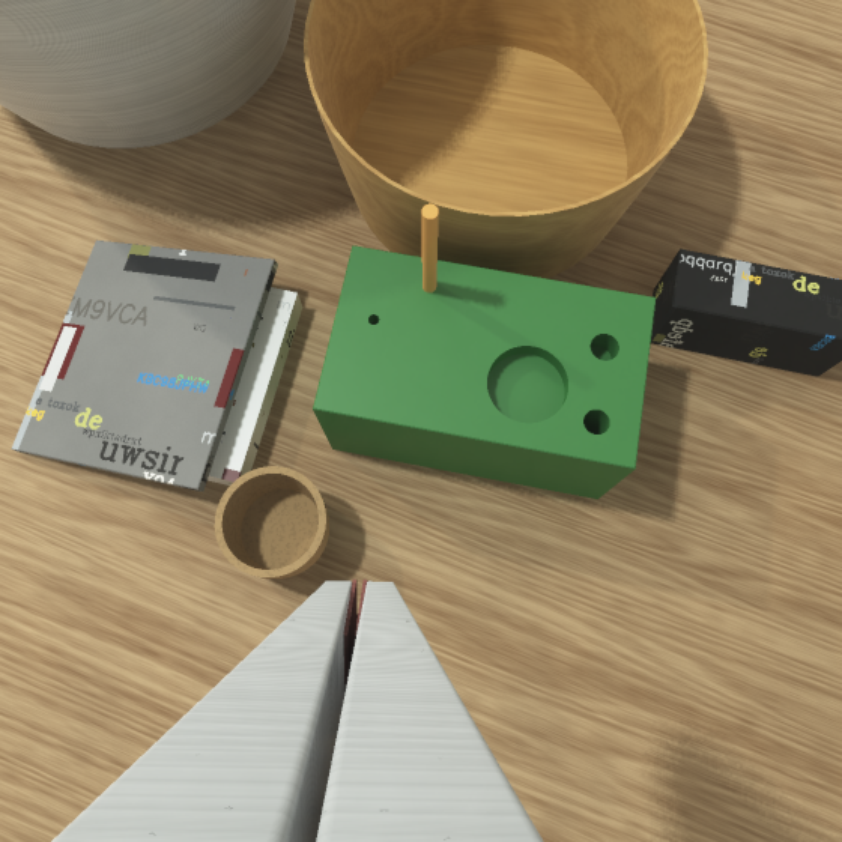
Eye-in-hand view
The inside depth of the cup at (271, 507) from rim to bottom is 2.7cm.
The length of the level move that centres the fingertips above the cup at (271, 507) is 7.4cm.
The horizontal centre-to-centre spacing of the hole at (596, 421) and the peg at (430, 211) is 9.0cm.
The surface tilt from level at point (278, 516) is 0°.
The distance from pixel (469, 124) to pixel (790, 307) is 19.7cm.
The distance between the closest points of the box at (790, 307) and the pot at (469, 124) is 3.1cm.
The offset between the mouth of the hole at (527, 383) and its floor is 0.9cm.
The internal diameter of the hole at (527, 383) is 3.3cm.
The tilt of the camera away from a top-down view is 16°.
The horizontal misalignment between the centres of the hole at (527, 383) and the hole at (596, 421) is 3.2cm.
